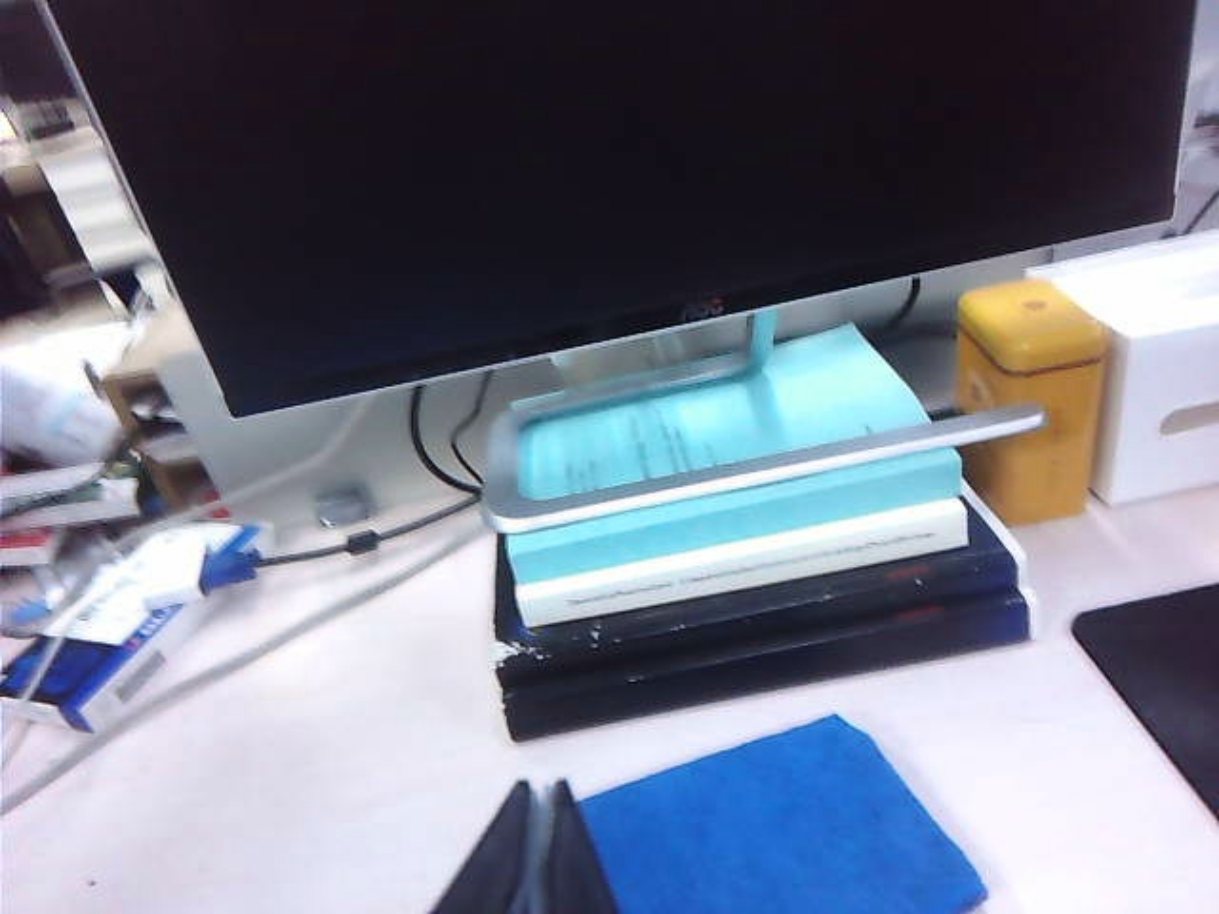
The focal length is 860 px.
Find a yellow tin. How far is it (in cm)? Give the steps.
Location: (1031, 393)
Opposite edges: (1035, 280), (1035, 522)
Size in the image = 522 − 280 = 242 px
Physical size ≈ 15.4 cm
Distance from the camera = focal length × physical size ÷ size in the image = 860 × 15.4 ÷ 242 = 54.7 cm
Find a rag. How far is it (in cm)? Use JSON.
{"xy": [783, 831], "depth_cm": 39.3}
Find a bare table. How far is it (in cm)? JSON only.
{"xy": [288, 760], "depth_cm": 50.2}
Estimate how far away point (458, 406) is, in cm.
67.7
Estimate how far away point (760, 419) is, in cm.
53.9
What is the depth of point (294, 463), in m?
0.693
